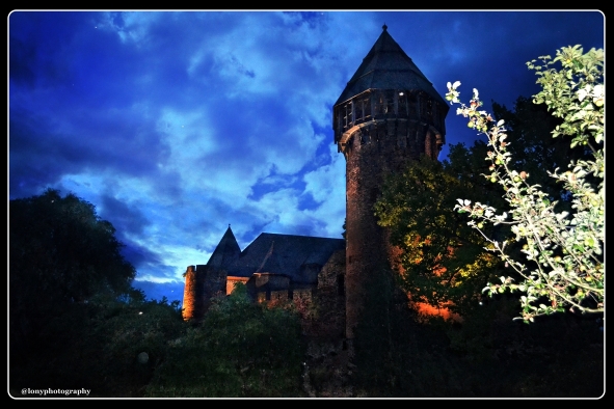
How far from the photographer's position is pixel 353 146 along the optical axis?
31456 millimetres

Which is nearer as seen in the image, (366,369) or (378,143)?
(366,369)

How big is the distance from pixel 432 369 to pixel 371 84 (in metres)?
17.1

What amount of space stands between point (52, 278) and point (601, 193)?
2709 cm

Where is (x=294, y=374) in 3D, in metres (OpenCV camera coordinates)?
(-0.55, 7.48, 22.89)

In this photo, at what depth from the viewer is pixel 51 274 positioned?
91.0 ft

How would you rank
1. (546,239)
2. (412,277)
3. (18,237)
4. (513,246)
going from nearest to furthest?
(546,239) < (513,246) < (412,277) < (18,237)

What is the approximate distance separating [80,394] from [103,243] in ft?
45.5

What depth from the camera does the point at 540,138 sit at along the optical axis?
20774 mm

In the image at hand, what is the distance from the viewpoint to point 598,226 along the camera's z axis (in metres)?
8.45

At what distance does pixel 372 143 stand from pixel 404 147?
1877 millimetres

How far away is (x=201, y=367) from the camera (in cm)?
2137

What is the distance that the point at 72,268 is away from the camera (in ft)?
95.9

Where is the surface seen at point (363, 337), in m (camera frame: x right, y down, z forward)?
(2.82, 6.70, 26.08)

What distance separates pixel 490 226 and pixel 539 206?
12.0 meters

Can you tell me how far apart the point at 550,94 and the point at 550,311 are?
373 cm

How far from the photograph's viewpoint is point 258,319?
23.4m

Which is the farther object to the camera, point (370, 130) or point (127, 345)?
point (370, 130)

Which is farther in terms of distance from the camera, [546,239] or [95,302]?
[95,302]

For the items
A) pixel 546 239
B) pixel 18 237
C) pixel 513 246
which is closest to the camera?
pixel 546 239

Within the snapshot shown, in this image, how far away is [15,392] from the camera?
18.7m

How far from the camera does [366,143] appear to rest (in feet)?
101

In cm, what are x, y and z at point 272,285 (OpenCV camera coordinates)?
(-259, 616, 3928)
